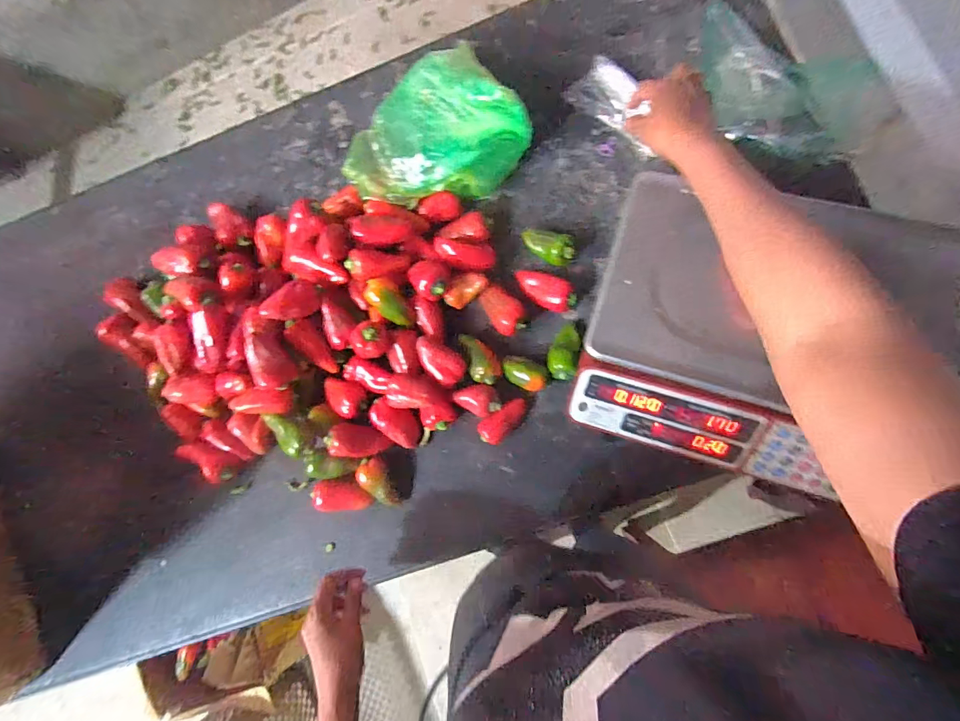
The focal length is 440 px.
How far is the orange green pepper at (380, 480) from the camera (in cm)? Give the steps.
Opposite edges: (367, 459), (386, 505)
Real span ≈ 6.9 cm
Apparent span = √((386 - 367)² + (505 - 459)²) = 50 px
Depth = focal length · real span / apparent span = 440 · 6.9 / 50 = 60.7 cm
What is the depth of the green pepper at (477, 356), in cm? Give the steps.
Opposite edges: (471, 335), (487, 384)
Real span ≈ 7.0 cm
Apparent span = √((487 - 471)² + (384 - 335)²) = 52 px
Depth = focal length · real span / apparent span = 440 · 7.0 / 52 = 59.2 cm
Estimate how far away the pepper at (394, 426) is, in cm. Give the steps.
Opposite edges: (368, 411), (421, 436)
Real span ≈ 8.1 cm
Apparent span = √((421 - 368)² + (436 - 411)²) = 59 px
Depth = focal length · real span / apparent span = 440 · 8.1 / 59 = 60.4 cm
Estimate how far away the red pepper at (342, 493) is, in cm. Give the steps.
Opposite edges: (312, 505), (373, 499)
Real span ≈ 8.6 cm
Apparent span = √((373 - 312)² + (505 - 499)²) = 61 px
Depth = focal length · real span / apparent span = 440 · 8.6 / 61 = 62.0 cm
